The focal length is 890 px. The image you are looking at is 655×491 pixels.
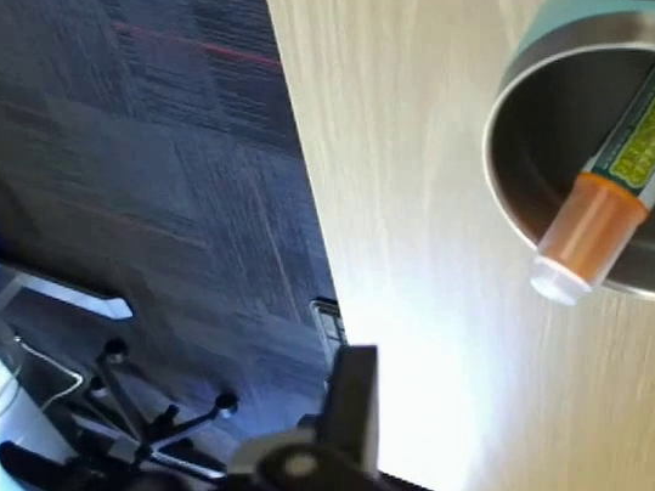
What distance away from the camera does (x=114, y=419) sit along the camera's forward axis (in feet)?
10.19

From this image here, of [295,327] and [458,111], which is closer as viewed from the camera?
[458,111]

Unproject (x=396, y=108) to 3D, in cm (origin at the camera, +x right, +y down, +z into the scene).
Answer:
(3.2, -6.2, 40.3)

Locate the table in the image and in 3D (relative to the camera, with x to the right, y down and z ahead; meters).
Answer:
[412, 13], at (0.035, -0.093, 0.359)

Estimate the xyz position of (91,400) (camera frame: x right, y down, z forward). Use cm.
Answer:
(-76.7, 51.6, 309.2)

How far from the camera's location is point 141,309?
2.56 m

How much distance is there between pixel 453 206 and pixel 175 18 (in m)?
1.24

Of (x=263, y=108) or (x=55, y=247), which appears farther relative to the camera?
(x=55, y=247)

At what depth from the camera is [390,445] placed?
689mm

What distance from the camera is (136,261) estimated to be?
234.1cm

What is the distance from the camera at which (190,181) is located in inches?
76.49

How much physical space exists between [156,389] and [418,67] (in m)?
2.72

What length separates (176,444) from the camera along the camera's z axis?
3.09 meters

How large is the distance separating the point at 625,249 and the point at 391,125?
181 mm

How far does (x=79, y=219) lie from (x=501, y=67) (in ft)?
6.77

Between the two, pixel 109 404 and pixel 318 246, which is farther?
pixel 109 404

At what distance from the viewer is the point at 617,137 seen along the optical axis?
9.08 inches

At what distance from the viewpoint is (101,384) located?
2987mm
